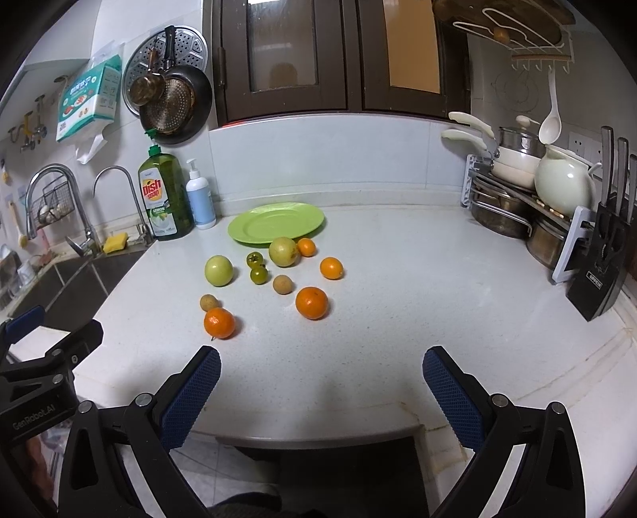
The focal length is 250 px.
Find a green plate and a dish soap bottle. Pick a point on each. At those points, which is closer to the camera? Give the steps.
Green plate: at (264, 223), depth ~ 57.1 cm
Dish soap bottle: at (162, 186), depth ~ 47.5 cm
Comparison: 47.5 < 57.1
Closer to the camera: dish soap bottle
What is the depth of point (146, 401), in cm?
6.0
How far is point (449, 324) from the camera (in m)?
0.294
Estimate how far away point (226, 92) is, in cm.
51.3
